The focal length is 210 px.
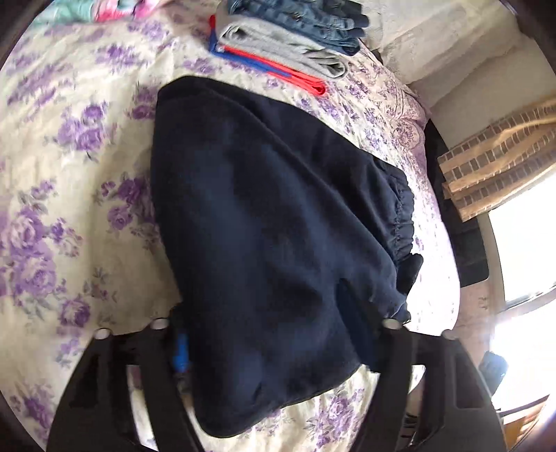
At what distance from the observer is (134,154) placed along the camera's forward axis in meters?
0.116

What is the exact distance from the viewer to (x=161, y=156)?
0.331 feet

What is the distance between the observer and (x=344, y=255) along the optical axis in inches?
4.93

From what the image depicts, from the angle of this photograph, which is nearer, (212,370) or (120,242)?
(212,370)

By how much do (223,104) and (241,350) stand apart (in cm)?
13.5

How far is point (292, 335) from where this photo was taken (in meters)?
0.096

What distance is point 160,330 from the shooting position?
2.60 inches

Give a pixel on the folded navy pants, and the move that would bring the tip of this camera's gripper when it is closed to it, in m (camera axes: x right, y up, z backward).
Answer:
(271,236), offset (-0.002, 0.031, 0.025)

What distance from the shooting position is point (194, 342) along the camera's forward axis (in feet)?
0.262

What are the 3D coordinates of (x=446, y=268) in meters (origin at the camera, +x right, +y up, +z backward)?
(0.503, -0.117, -0.477)

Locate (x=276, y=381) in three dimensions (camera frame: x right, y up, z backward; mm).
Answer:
(0, -78, -89)

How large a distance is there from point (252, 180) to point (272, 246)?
1.40 inches

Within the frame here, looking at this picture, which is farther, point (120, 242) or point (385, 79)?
point (385, 79)

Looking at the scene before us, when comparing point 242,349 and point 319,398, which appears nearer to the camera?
point 242,349

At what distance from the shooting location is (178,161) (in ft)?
0.324

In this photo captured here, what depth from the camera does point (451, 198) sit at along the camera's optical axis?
0.678 m

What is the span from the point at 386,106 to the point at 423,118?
0.285 metres

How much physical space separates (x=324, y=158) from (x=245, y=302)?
0.383ft
